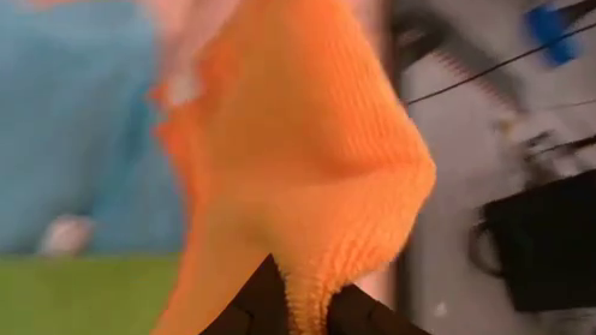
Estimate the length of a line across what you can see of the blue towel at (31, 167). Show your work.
Actual size ~ 14.0 cm
Edge pixels: (31, 12), (31, 252)
Size in pixels = 252 - 12 = 240 px
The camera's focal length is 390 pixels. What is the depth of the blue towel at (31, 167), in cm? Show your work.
Depth = focal length * actual size / size in pixels = 390 * 14.0 / 240 = 22.8 cm
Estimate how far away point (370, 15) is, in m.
0.528
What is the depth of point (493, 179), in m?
2.234
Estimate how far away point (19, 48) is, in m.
0.214
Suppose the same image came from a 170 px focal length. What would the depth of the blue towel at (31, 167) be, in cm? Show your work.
Depth = focal length * actual size / size in pixels = 170 * 14.0 / 240 = 9.9 cm
